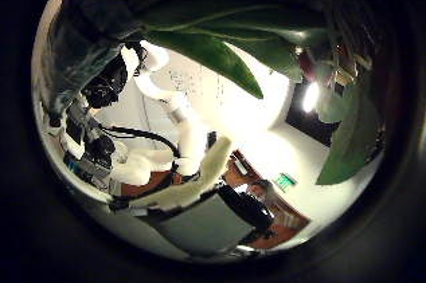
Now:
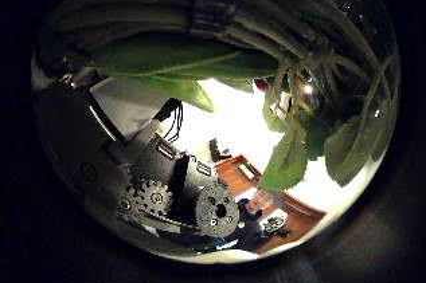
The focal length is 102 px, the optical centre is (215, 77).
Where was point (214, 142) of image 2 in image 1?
[214, 135]
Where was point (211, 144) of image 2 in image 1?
[211, 136]
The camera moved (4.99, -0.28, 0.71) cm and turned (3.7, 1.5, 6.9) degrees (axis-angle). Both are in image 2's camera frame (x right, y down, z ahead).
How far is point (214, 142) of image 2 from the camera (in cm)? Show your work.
In image 1: (214, 135)
Lens distortion: too large to triangulate
Depth by eye ≈ 94.4 cm
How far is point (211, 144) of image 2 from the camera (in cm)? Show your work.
In image 1: (211, 136)
Lens distortion: too large to triangulate
Depth by eye ≈ 93.2 cm
